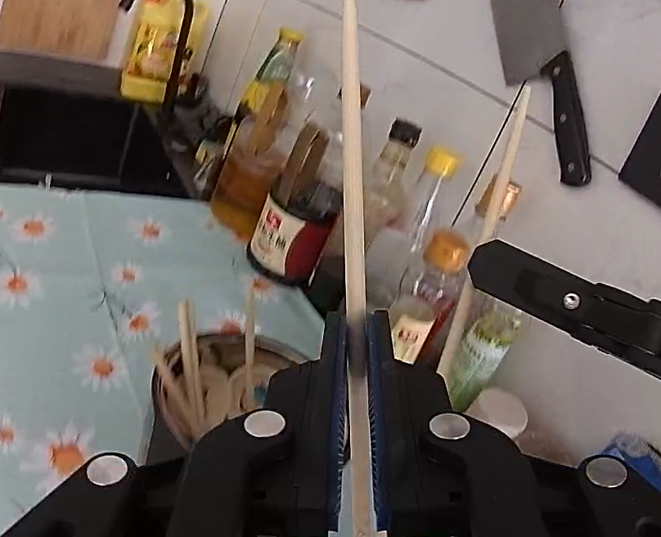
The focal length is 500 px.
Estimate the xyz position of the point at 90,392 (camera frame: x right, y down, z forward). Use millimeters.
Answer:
(-202, 110, 386)

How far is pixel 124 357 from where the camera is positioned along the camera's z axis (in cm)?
43.6

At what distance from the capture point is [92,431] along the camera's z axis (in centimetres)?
35.7

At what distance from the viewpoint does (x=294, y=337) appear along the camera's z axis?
55.7 cm

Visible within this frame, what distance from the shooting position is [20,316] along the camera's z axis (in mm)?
411

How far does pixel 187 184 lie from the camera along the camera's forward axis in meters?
0.757

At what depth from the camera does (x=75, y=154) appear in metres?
0.951

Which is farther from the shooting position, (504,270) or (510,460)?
(504,270)

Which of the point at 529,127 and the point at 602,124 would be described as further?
the point at 529,127

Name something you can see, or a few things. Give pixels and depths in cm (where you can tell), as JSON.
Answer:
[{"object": "black sink", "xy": [69, 144], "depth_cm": 92.9}, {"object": "pale wooden chopstick", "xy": [352, 144]}, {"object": "black utensil holder", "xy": [161, 418], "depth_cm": 21.5}, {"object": "cleaver", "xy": [531, 23], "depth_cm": 42.0}]

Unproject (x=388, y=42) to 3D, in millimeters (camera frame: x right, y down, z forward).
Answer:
(73, -287, 596)

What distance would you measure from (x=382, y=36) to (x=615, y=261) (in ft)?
1.350

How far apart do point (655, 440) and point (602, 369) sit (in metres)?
0.085

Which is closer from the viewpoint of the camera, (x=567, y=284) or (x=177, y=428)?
(x=567, y=284)

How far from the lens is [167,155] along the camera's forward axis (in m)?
0.814

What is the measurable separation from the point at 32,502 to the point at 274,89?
528mm

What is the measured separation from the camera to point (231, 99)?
94.4cm

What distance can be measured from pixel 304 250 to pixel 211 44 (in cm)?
69.1
